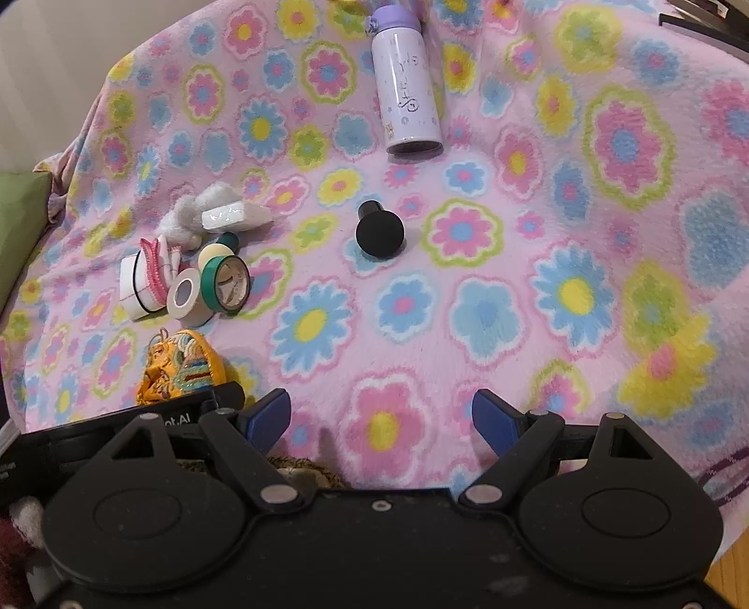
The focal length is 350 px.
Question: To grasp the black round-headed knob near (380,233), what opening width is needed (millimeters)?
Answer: 38 mm

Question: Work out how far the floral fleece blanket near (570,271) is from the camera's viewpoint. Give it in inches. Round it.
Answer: 9 in

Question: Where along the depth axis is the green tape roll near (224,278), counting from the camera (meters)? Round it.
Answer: 0.28 m

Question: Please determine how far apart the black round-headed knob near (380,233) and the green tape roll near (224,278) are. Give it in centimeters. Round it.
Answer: 14 cm

